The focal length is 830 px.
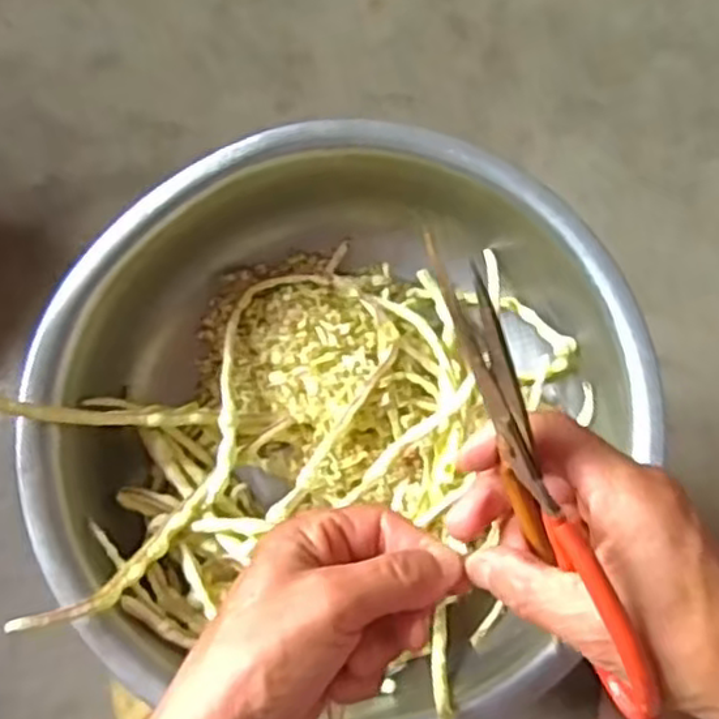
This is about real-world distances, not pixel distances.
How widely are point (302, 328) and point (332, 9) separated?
0.68 m

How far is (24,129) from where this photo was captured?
101.0 centimetres

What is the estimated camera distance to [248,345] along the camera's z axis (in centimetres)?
55.9

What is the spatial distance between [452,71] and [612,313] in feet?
2.16

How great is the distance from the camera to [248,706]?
1.001ft

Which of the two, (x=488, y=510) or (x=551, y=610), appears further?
(x=488, y=510)

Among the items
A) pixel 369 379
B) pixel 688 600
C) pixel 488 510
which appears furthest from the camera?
pixel 369 379

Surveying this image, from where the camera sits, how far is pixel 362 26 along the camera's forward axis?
3.453ft

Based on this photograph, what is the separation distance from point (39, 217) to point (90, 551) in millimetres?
602

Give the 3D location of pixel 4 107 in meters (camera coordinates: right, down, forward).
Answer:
(-0.431, -0.308, 1.021)

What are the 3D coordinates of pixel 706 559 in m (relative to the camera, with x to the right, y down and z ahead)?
(0.127, 0.073, 0.302)

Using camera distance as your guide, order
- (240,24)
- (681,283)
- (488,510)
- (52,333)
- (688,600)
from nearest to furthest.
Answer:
(688,600)
(488,510)
(52,333)
(681,283)
(240,24)

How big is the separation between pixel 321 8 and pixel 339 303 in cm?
66.1

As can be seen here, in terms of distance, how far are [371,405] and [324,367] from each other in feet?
0.12

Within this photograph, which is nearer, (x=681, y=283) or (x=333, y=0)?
(x=681, y=283)

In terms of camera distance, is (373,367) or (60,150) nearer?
(373,367)

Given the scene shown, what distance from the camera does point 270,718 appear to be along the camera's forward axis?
1.020 feet

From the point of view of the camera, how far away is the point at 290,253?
569mm

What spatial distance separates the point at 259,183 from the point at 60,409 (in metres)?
0.17

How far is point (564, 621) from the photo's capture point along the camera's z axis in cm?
31.0

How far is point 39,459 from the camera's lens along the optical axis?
0.47m

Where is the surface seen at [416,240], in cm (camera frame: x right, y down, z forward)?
(4.0, -8.2, 56.9)

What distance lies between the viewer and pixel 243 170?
1.632 ft
